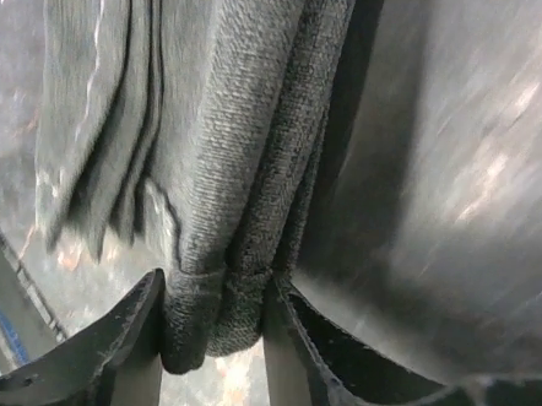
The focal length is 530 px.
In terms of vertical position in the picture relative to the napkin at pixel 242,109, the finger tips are further down.
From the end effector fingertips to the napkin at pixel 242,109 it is 54 millimetres.
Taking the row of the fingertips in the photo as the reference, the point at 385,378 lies below it.
